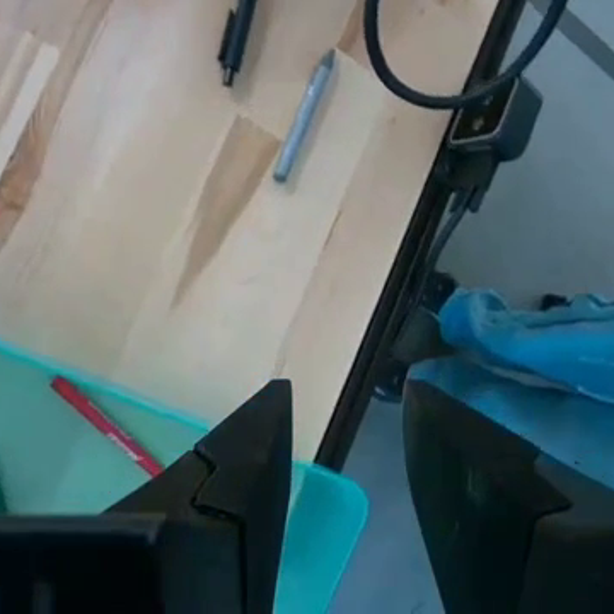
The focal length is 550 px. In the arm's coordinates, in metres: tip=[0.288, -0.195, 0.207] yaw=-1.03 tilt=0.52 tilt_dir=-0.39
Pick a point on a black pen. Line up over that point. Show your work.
Black pen: pixel (231, 41)
Where the gripper would land: (160, 328)
Gap right in the picture: about 0.038 m
Gap up in the picture: about 0.162 m
Picture right, in the arm's axes = (cos(yaw), sin(yaw)) = (cos(-1.03), sin(-1.03)) = (0.515, -0.857)
Picture up, in the arm's axes = (-sin(yaw), cos(yaw)) = (0.857, 0.515)
Move = gap right * picture right + gap up * picture up = 0.038 * (0.515, -0.857) + 0.162 * (0.857, 0.515) = (0.158, 0.051) m
Target = tip + move = (0.288, -0.195) + (0.158, 0.051) = (0.446, -0.144) m
Distance to move = sqrt(0.158^2 + 0.051^2) = 0.166 m
Lined up before moving (within 0.02 m)? 0.166 >= 0.02, so no
